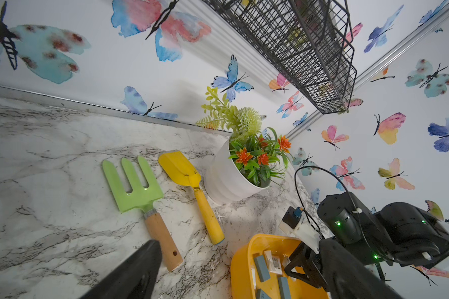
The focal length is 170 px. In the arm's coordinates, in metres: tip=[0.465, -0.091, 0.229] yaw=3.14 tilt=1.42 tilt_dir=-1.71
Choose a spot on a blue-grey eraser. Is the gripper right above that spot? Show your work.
Blue-grey eraser: at (262, 269)
Where the gripper would land: below the image
Gap right in the image ≈ 0.240 m
Gap up in the image ≈ 0.095 m
Image right, in the arm's axes = (cos(yaw), sin(yaw)) = (cos(3.14), sin(3.14)) = (-1.000, 0.002)
Image up, in the arm's axes = (-sin(yaw), cos(yaw)) = (-0.002, -1.000)
Move = gap right × image right + gap up × image up = 0.240 × (-1.000, 0.002) + 0.095 × (-0.002, -1.000) = (-0.240, -0.095) m
Target = tip + move = (0.465, -0.091) + (-0.240, -0.095) = (0.225, -0.186) m
Length of the move = √((-0.240)² + (-0.095)²) = 0.258 m
Lined up (within 0.02 m)? 0.258 ≥ 0.02, so no
